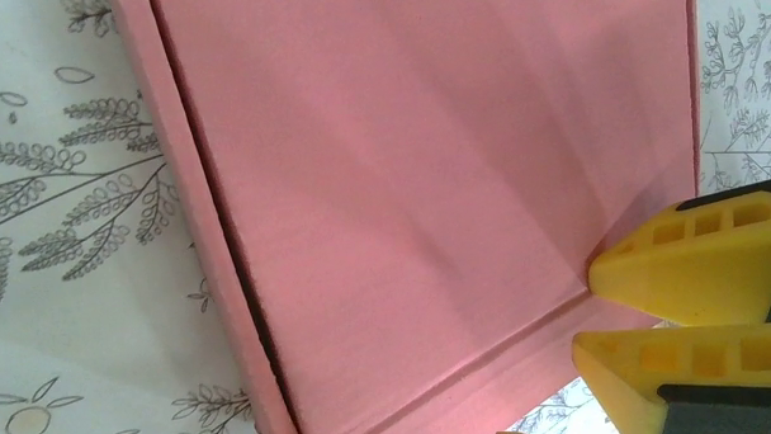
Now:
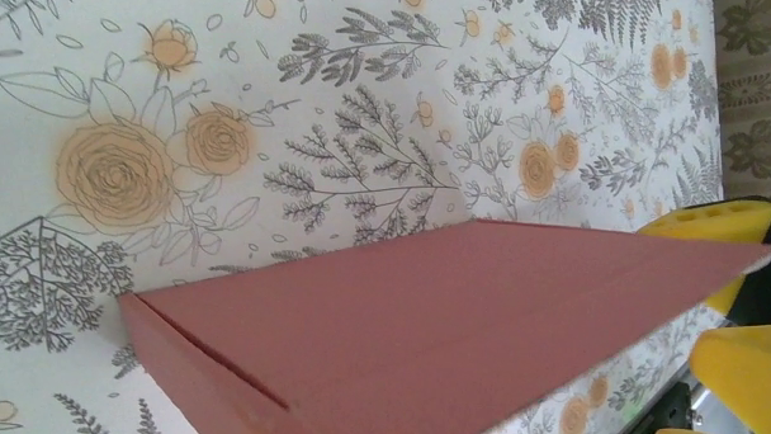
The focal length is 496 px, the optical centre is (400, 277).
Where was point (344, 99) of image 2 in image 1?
out of view
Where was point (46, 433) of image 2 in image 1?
out of view
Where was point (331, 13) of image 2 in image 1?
out of view
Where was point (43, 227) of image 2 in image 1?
out of view
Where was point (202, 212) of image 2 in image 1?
out of view
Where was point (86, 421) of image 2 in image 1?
out of view
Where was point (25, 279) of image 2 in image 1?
out of view
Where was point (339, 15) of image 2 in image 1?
out of view
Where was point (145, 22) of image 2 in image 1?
out of view
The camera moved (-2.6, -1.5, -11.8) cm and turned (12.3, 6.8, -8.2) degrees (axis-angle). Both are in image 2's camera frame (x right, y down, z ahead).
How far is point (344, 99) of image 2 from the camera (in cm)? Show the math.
In image 1: out of view, so can't triangulate
Depth by eye: about 24.4 cm
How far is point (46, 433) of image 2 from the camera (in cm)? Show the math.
In image 1: out of view, so can't triangulate
Depth by eye: about 17.6 cm
